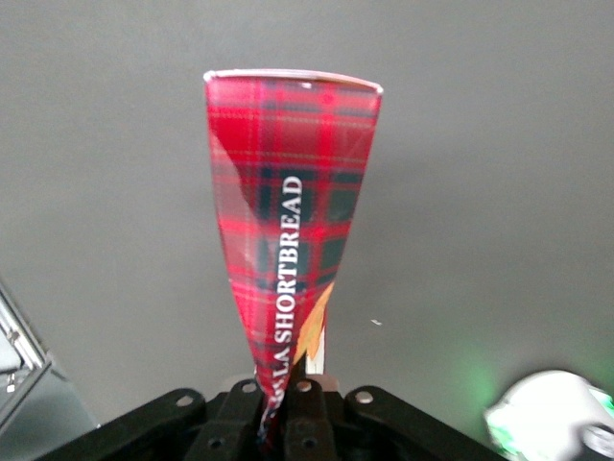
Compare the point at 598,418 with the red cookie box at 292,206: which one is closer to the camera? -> red cookie box at 292,206
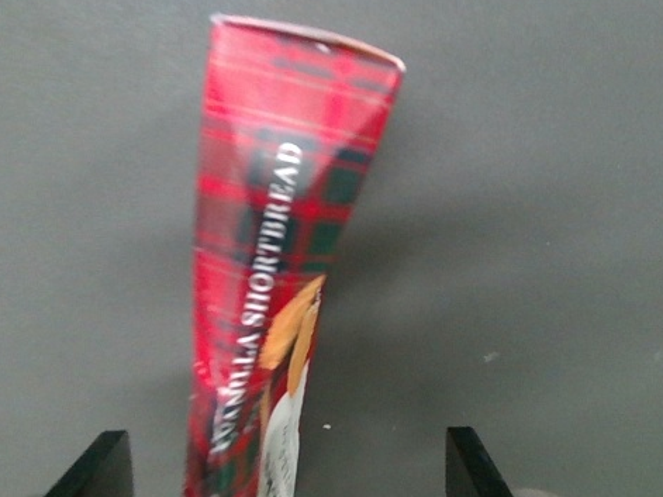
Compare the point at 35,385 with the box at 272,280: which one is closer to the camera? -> box at 272,280
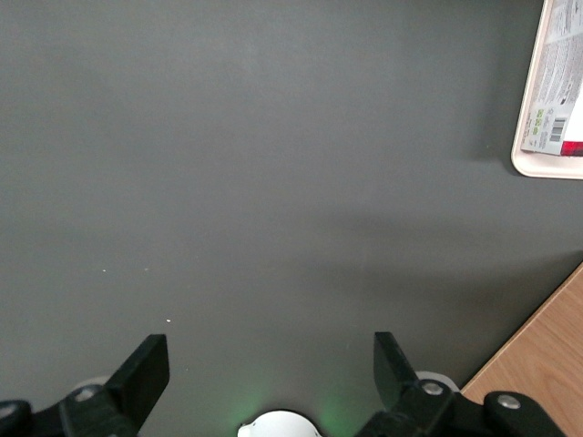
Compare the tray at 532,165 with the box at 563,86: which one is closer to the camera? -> box
